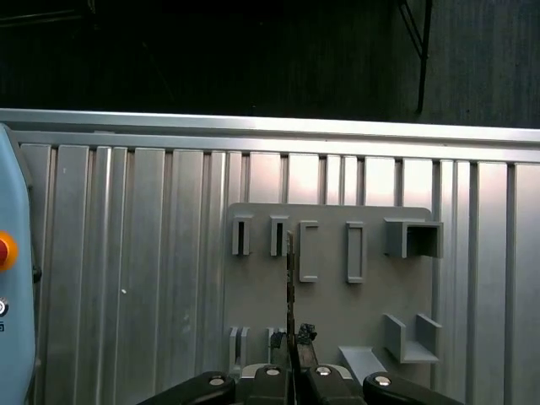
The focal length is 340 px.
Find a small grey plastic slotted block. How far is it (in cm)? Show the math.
Position in the image: (417, 235)
Endpoints: (386, 238), (442, 238)
Size in pixels = 442 − 386 = 56 px
Actual size ≈ 5.0 cm
Depth = focal length × actual size / size in pixels = 340 × 5.0 / 56 = 30.4 cm
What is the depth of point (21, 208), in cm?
30.1
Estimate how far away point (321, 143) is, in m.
0.346
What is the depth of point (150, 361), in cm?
33.7
